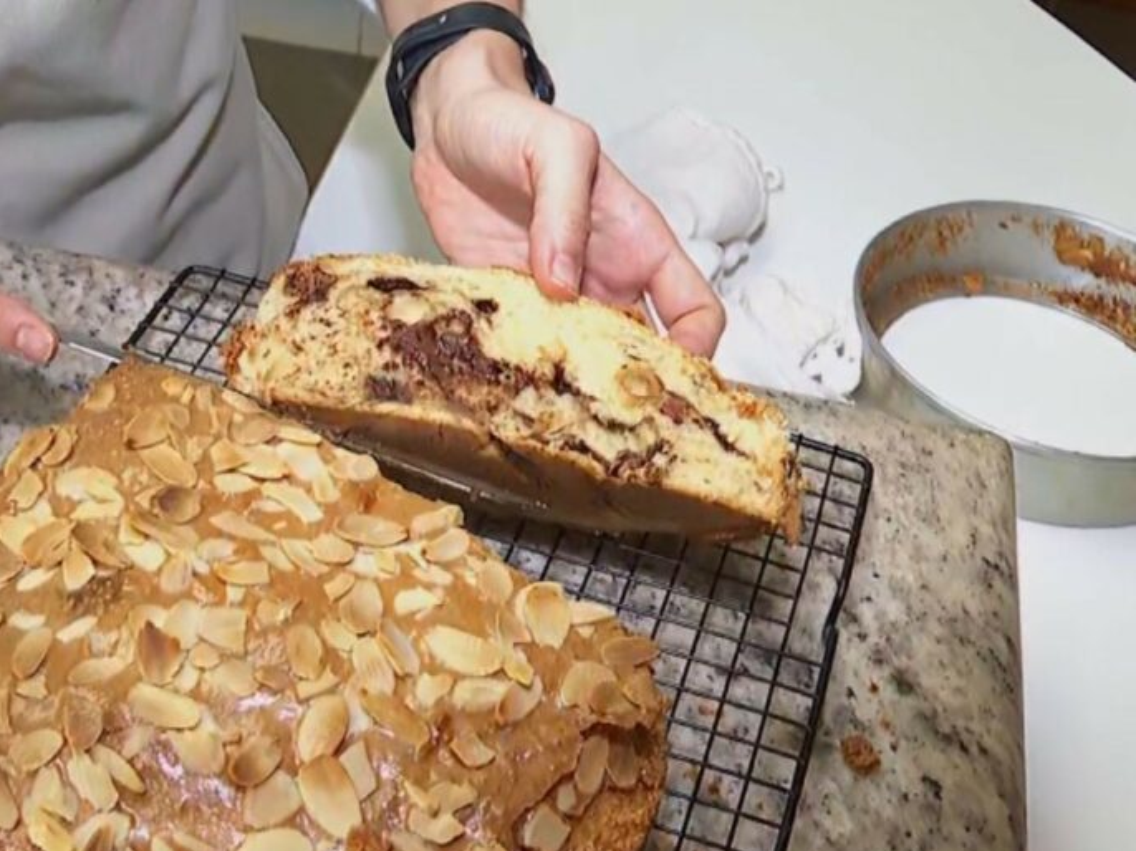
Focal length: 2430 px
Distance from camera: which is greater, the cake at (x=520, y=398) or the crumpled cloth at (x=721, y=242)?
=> The crumpled cloth.
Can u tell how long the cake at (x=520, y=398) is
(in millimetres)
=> 199 mm.
